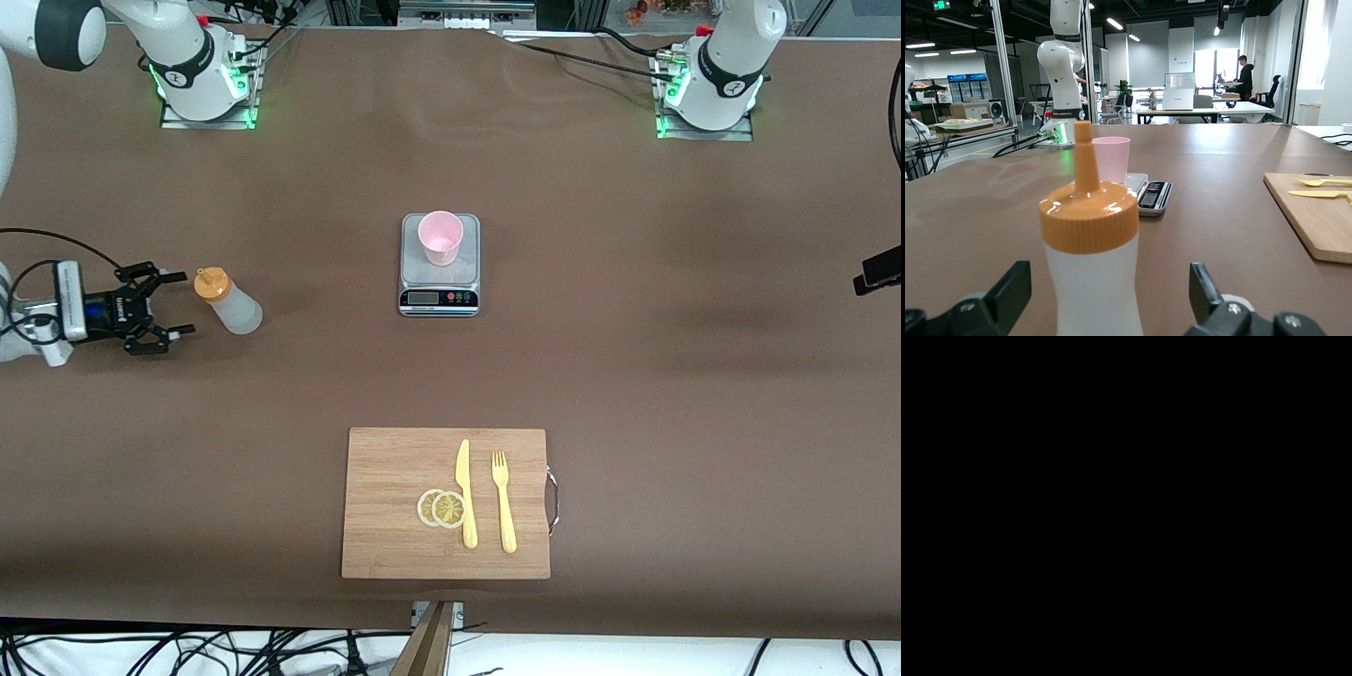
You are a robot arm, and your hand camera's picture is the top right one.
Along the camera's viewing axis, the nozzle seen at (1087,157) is 0.144 m out.
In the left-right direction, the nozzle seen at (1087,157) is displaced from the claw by 0.012 m left.
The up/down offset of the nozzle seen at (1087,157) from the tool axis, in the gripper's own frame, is 0.068 m up.
